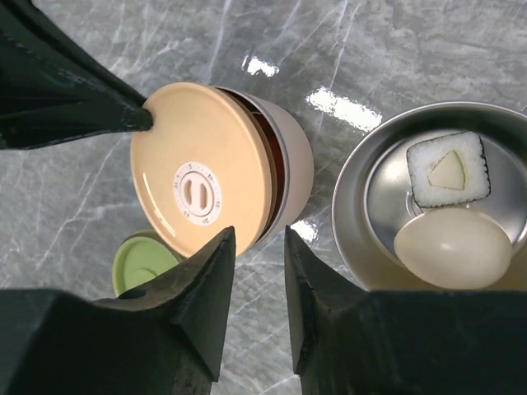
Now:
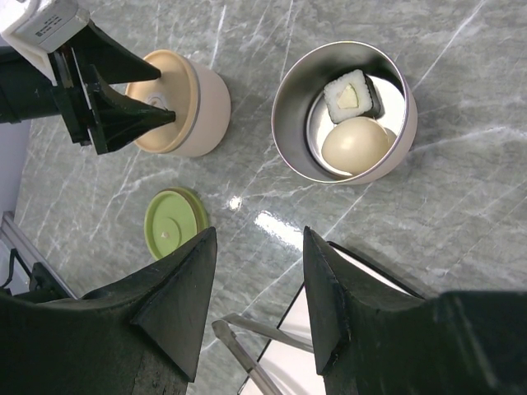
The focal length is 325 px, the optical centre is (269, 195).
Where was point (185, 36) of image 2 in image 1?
[170, 11]
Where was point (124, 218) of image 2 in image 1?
[83, 252]
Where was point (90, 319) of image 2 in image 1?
on the gripper
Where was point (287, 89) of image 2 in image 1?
[360, 154]
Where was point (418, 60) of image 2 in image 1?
out of view
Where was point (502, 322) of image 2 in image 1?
on the gripper
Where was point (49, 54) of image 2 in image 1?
out of view
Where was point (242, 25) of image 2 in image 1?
[264, 11]
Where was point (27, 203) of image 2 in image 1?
out of view
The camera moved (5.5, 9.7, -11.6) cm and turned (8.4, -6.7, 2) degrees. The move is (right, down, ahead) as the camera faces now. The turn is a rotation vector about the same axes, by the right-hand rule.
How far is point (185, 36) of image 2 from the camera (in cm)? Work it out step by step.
Same point in image 1: (170, 11)
Lens distortion: small
Without the rotation = (170, 11) rotated by (-8.4, 6.7, -2) degrees = (210, 76)
Parallax in y = 76 - 36 = 40 px
Pixels from centre = 76 - 195 = -119 px
Depth = (focal length × move down - pixels from centre × move ahead) / parallax = (325 × 9.7 - (-119) × (-11.6)) / 40 = (3152.5 - 1380.4) / 40 = 1772.1 / 40 = 44.3 cm
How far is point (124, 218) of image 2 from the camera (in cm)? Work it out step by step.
Same point in image 1: (83, 252)
Lens distortion: small
Without the rotation = (83, 252) rotated by (-8.4, 6.7, -2) degrees = (128, 304)
Parallax in y = 304 - 218 = 86 px
Pixels from centre = 304 - 195 = 109 px
Depth = (focal length × move down - pixels from centre × move ahead) / parallax = (325 × 9.7 - 109 × (-11.6)) / 86 = (3152.5 - (-1264.4)) / 86 = 4416.9 / 86 = 51.4 cm
